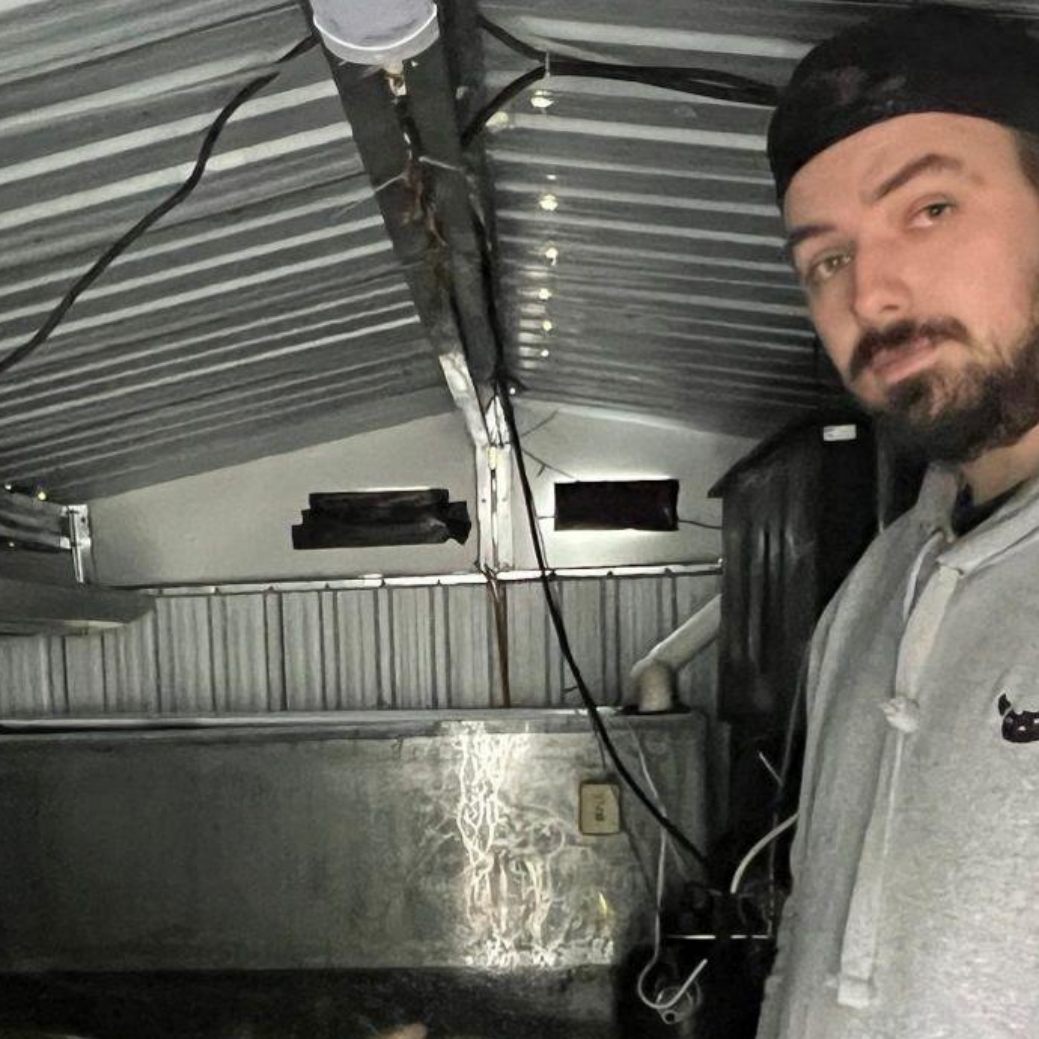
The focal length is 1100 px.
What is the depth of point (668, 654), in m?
3.02
